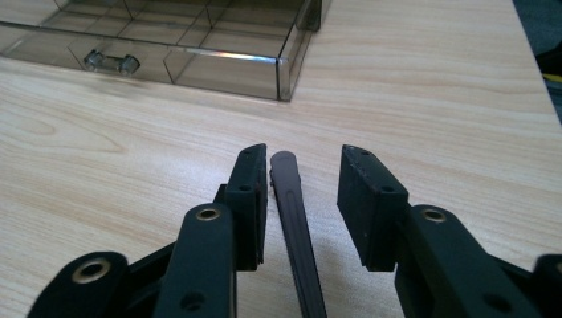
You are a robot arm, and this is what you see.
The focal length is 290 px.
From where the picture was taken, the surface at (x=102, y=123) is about one hundred sixty-eight millimetres away.
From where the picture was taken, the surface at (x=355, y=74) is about one hundred eighty-eight millimetres away.
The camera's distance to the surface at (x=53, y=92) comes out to one hundred eighty-eight millimetres.
